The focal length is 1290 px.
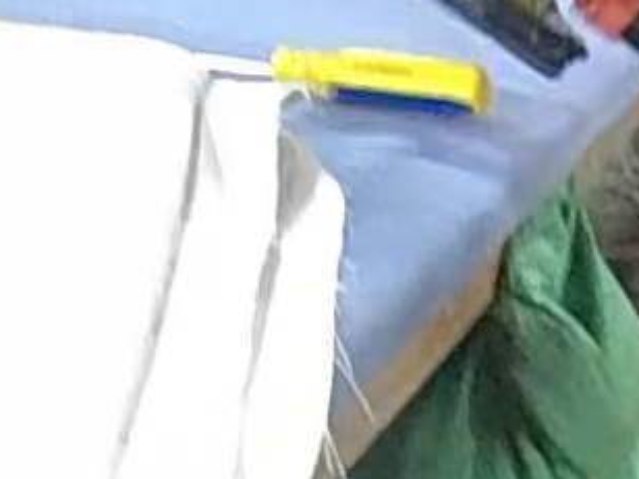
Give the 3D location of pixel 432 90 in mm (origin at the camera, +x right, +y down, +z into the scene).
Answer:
(56, -72, 624)

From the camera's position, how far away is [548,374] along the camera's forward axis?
767 mm

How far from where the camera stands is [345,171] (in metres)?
0.575

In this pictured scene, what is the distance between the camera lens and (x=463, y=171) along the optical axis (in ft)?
1.924

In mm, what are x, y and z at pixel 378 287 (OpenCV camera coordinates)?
(23, 18, 497)

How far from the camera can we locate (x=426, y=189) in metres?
0.566

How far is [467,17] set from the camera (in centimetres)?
64.2

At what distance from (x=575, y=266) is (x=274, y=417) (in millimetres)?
413

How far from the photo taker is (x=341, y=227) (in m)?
0.533

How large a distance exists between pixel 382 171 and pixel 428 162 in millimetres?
27

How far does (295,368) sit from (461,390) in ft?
1.178

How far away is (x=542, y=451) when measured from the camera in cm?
79.0

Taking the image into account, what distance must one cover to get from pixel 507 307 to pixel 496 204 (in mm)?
194

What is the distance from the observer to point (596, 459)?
796 millimetres

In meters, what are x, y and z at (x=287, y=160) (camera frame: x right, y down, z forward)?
(-0.012, -0.032, 0.528)

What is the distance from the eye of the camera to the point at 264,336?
0.432 meters
